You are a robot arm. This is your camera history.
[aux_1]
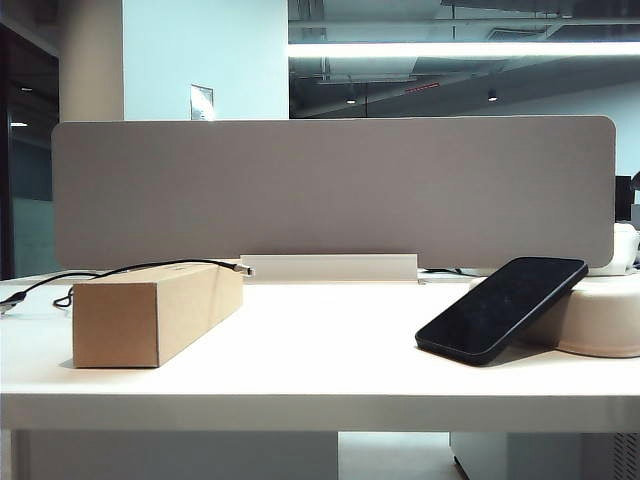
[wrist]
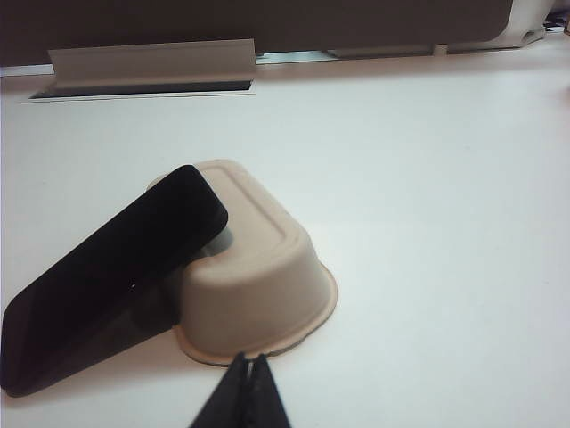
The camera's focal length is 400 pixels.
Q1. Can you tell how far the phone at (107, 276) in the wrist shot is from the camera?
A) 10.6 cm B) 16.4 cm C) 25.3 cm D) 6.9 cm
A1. C)

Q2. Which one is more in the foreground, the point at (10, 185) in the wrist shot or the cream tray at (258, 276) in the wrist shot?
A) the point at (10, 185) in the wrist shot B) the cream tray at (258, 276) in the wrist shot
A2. B)

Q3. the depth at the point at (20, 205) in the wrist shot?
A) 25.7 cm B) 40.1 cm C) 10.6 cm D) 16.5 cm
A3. B)

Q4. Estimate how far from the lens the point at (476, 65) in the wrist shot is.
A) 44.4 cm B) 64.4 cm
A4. B)

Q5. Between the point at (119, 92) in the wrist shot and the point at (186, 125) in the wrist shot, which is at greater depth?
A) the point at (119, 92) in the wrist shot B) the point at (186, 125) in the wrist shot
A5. A)

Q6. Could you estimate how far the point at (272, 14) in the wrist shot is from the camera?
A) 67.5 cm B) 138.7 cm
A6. A)

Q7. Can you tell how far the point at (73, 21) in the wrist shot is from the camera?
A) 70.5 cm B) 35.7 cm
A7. A)

